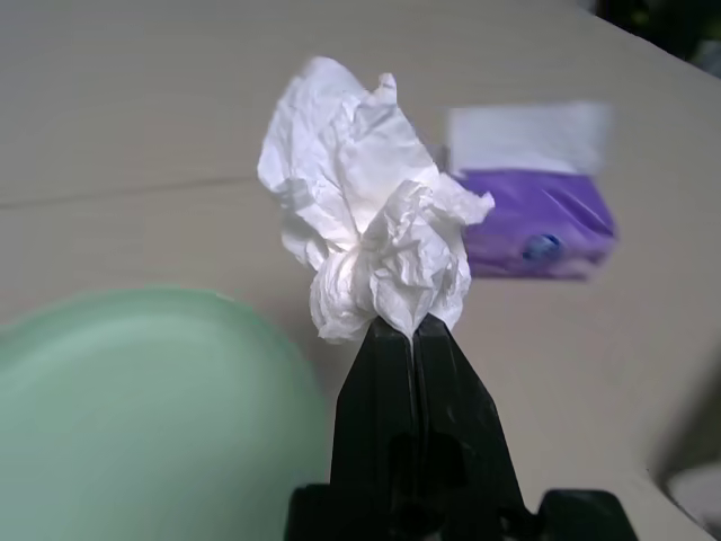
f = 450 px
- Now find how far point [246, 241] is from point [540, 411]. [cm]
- Roughly 24cm.
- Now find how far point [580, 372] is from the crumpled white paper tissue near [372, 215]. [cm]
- Roughly 24cm.
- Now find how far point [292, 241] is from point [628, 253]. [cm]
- Roughly 36cm.
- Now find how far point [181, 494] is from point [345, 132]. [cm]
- Roughly 18cm.
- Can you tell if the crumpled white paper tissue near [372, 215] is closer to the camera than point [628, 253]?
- yes
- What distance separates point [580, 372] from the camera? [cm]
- Roughly 29cm from the viewpoint.
